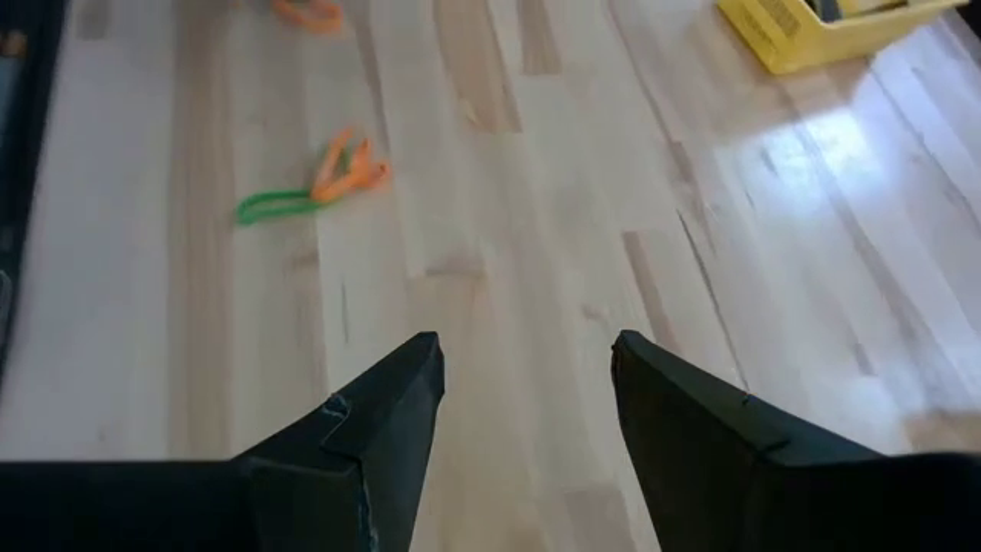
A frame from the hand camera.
In image space, the end effector points at the yellow basket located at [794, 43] after moving up.
The TCP must translate sideways to align with the yellow basket, by 8.1 in to the right.
To be level with the yellow basket, the gripper must still advance 11.5 in.
